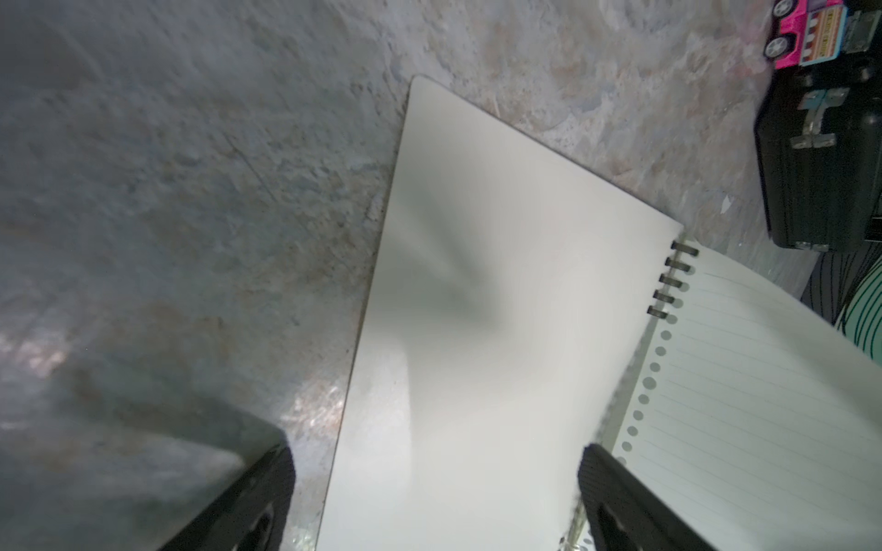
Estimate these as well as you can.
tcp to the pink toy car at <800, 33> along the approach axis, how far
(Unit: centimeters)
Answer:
About 20.4 centimeters, forward only.
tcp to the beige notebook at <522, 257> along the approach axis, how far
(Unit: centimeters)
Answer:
About 6.3 centimeters, forward only.
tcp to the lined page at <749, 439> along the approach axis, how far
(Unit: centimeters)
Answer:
About 6.2 centimeters, forward only.
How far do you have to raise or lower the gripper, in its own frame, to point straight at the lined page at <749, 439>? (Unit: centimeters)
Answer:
In the gripper's own frame, the vertical correction needed to align with the lined page at <749, 439> is 7.3 centimeters down.
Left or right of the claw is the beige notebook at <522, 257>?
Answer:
I'm going with right.
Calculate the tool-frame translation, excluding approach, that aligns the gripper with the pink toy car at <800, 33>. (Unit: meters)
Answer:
It's 0.256 meters right and 0.136 meters up in the gripper's frame.
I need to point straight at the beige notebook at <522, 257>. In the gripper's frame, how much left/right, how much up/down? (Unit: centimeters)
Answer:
Shift 3.8 centimeters right and 3.6 centimeters up.
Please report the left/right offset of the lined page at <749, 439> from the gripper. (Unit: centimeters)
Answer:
About 18.7 centimeters right, I think.
